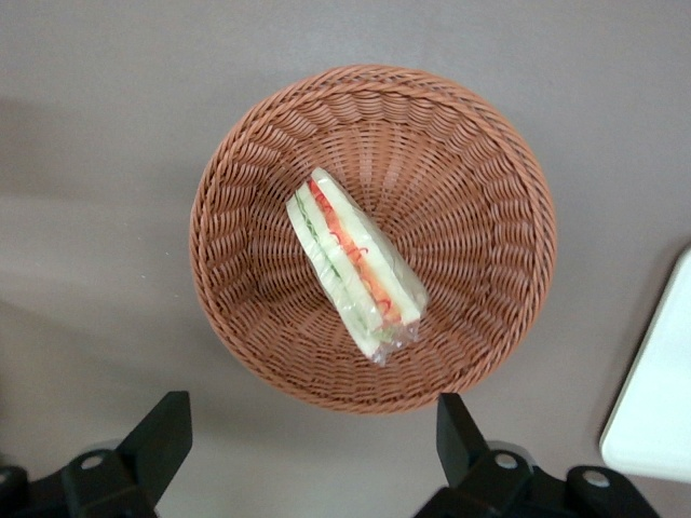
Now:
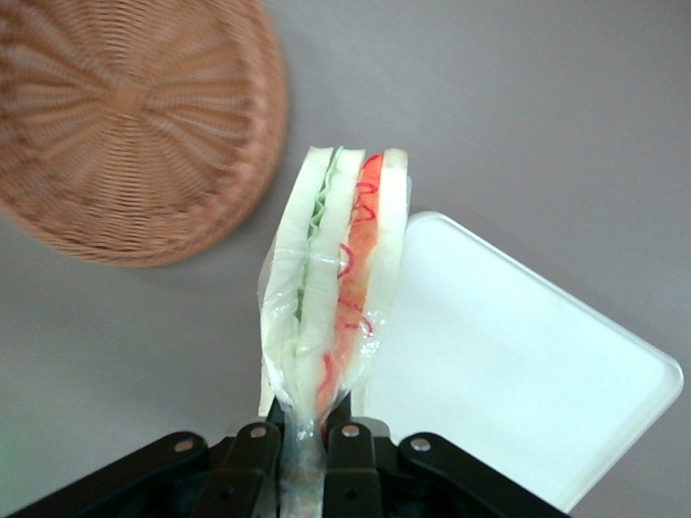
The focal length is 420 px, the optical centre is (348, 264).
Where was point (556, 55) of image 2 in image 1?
out of view
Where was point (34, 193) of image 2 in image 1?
[312, 367]
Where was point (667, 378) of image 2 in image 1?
out of view
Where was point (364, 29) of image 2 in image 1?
[585, 83]
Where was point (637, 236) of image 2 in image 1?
out of view
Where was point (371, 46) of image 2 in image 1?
[597, 97]
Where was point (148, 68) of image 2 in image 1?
[378, 214]
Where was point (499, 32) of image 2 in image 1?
out of view
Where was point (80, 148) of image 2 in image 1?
[333, 309]
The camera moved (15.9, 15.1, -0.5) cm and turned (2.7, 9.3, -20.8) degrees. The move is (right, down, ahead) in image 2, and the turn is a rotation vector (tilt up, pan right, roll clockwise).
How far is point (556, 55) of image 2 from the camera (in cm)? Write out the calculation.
In image 1: out of view, so can't triangulate
Depth by eye ≈ 38.8 cm
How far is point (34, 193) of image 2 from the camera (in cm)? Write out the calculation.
In image 1: (312, 367)
Lens distortion: small
With the camera's turn undone = (312, 367) rotated by (-2.7, -9.3, 20.8) degrees = (202, 359)
Parallax in x = 202 - 34 = 168 px
Pixels from centre = 202 - 348 = -146 px
Depth = (focal length * move right - pixels from centre * move ahead) / parallax = (420 * 15.9 - (-146) * (-0.5)) / 168 = (6678 - 73) / 168 = 6605 / 168 = 39.3 cm
